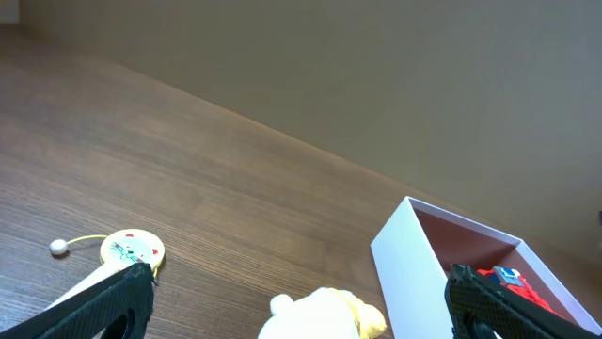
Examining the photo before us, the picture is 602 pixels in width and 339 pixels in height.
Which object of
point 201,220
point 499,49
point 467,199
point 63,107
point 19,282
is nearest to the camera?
point 19,282

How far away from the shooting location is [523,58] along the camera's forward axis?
524 mm

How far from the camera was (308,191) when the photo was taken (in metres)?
0.477

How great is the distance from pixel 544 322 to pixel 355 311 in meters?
0.210

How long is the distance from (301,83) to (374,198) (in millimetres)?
254

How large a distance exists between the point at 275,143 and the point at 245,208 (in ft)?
0.696

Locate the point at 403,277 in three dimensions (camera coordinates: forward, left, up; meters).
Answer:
(0.327, -0.108, -0.115)

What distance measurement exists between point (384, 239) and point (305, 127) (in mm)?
305

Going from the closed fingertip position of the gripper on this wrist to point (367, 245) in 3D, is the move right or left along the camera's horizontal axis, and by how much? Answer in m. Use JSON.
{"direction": "right", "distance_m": 0.091}

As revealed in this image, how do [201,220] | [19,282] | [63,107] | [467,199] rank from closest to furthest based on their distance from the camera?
[19,282] < [201,220] < [63,107] < [467,199]

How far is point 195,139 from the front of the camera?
471 millimetres

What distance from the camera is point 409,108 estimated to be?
58.4cm

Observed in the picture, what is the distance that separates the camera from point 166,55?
0.573m

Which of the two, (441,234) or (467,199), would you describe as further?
(467,199)

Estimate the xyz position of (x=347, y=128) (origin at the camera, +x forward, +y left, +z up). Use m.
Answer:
(0.614, -0.091, 0.084)

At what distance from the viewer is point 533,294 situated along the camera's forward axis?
1.137 feet

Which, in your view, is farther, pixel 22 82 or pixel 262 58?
pixel 262 58

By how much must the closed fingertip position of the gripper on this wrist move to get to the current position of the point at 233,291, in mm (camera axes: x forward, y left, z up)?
(185, 62, -77)

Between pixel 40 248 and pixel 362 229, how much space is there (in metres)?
0.366

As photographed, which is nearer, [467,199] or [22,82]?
[22,82]

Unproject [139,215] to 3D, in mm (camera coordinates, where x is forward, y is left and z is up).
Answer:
(308, 165, -45)

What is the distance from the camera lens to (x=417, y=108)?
58.3 centimetres

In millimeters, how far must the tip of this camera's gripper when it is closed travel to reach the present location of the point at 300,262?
259

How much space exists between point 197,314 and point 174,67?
1.599 ft

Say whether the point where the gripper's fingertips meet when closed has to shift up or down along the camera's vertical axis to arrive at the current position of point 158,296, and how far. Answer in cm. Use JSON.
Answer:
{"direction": "down", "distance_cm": 6.9}

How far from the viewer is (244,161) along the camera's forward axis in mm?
476

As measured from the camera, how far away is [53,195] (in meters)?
0.286
